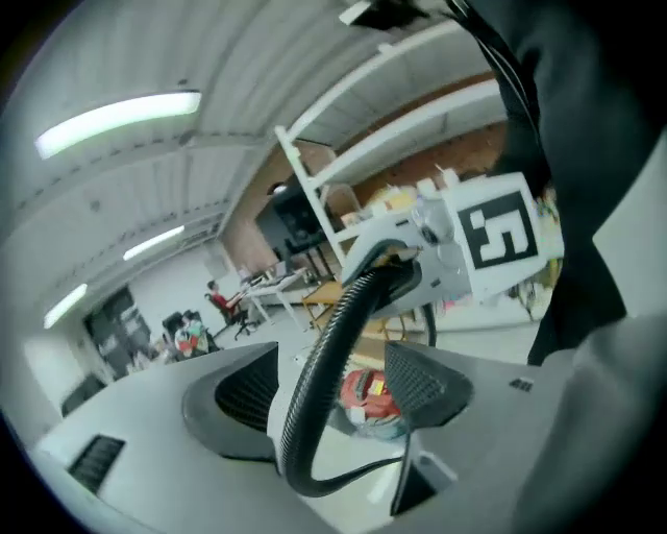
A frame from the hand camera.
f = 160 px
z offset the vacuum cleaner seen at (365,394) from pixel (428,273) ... 42cm
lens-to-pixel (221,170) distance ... 218cm
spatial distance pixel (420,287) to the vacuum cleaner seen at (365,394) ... 67cm
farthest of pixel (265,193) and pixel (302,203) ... Pixel (265,193)
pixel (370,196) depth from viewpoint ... 150cm
